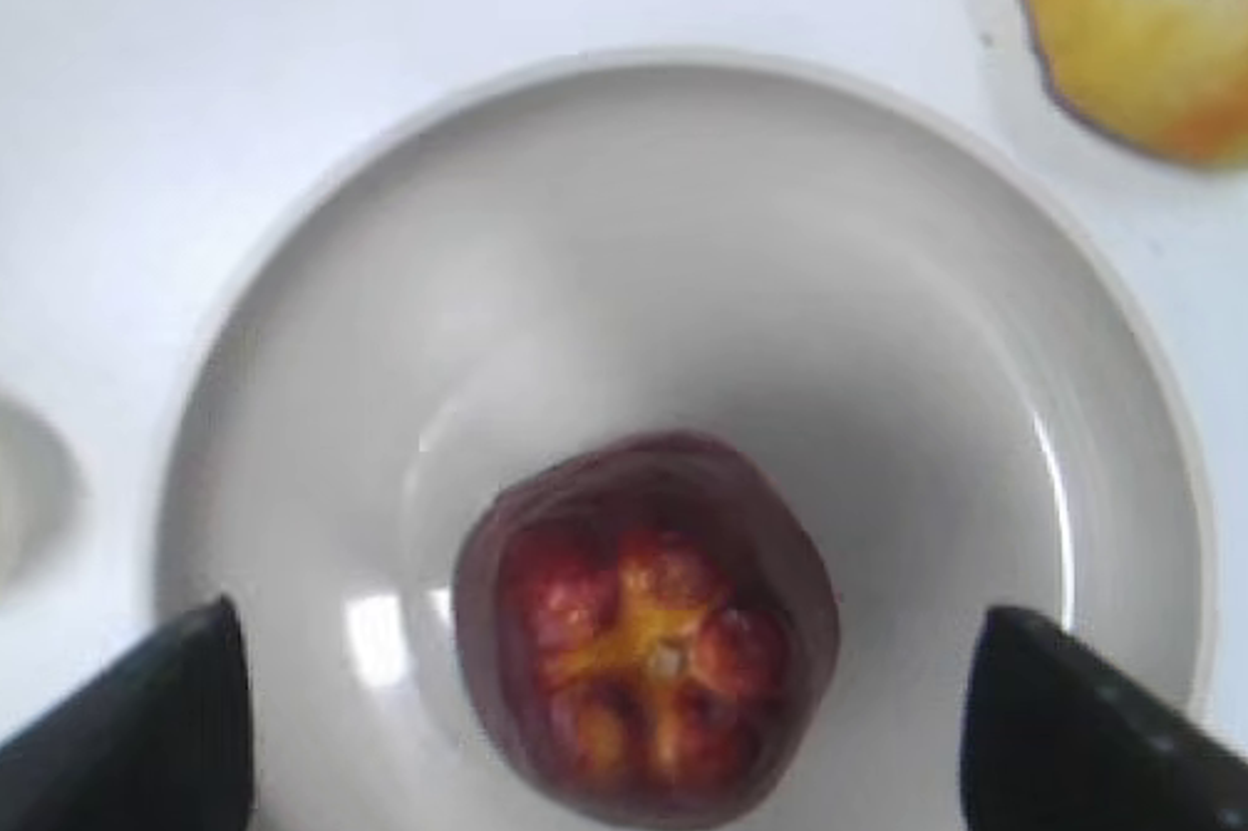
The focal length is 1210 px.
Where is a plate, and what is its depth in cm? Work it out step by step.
Pixel: (1075, 388)
Edges: (160, 532), (1204, 532)
Apparent span = 1204 - 160 = 1044 px
True span ≈ 21.9 cm
Distance from the camera = focal length * true span / apparent span = 1210 * 21.9 / 1044 = 25.4 cm
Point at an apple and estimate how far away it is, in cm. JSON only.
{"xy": [646, 663], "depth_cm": 18.3}
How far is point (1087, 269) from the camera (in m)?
0.258
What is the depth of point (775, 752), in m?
0.185
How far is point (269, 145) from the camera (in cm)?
26.4
